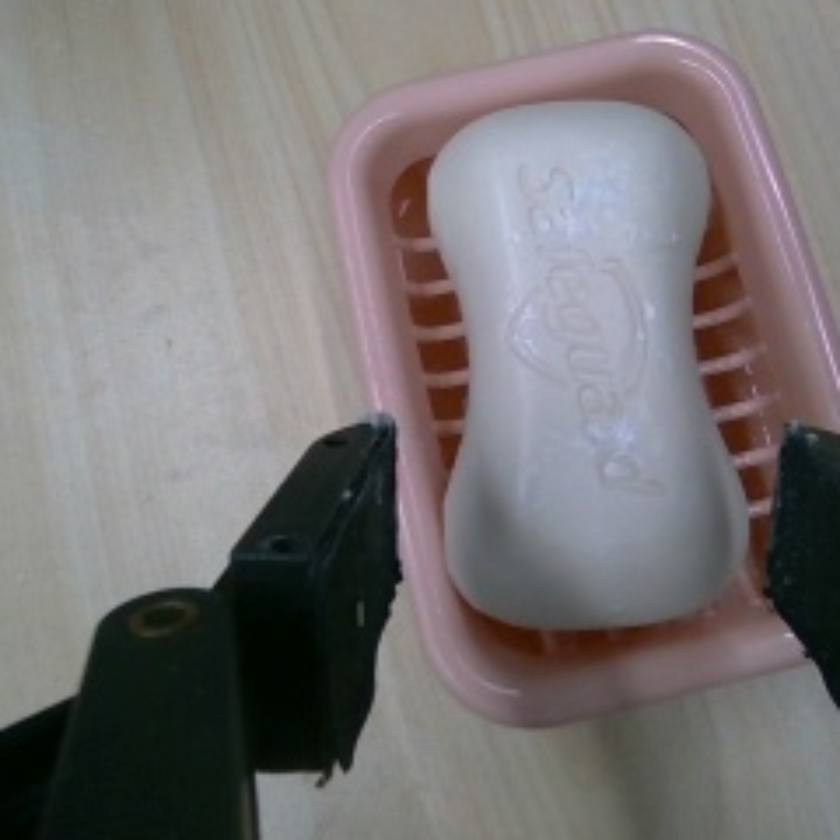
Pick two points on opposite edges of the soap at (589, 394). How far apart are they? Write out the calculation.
Physical size: about 8.8 cm
Edge pixels: (574, 101), (601, 629)
Apparent size = sqrt((601 - 574)^2 + (629 - 101)^2) = 529 px
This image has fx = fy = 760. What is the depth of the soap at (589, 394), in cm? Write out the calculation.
Distance = focal length * physical size / apparent size = 760 * 8.8 / 529 = 12.6 cm
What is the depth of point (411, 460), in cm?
13.5
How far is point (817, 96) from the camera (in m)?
0.180
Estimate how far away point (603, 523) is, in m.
0.115
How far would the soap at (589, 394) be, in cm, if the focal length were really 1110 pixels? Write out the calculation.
Distance = focal length * physical size / apparent size = 1110 * 8.8 / 529 = 18.5 cm
